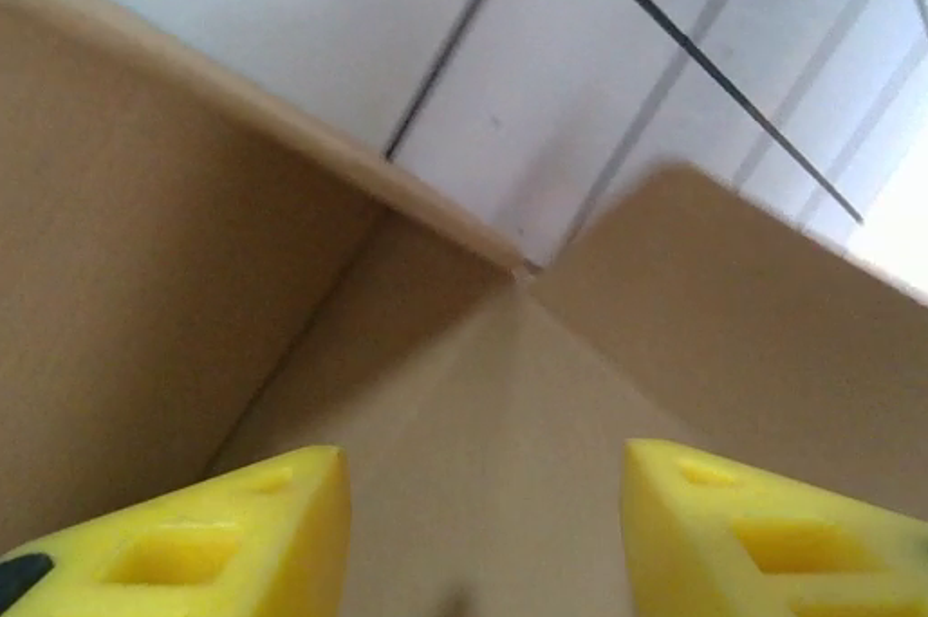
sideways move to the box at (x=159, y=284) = 7.8 centimetres left
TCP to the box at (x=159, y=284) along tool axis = 8.2 centimetres
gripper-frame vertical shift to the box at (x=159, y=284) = 2.2 centimetres down
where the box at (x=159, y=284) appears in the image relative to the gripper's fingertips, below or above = above
